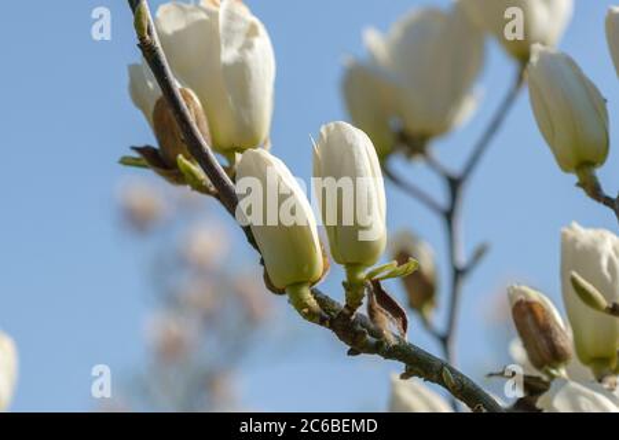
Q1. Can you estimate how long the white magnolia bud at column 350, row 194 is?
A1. 5.8 cm

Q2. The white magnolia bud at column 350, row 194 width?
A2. 2.7 cm

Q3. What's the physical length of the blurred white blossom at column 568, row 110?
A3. 6.0 cm

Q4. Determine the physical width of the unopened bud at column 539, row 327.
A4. 2.0 cm

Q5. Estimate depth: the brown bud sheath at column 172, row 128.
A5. 81.9 cm

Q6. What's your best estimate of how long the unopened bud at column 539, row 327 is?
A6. 4.1 cm

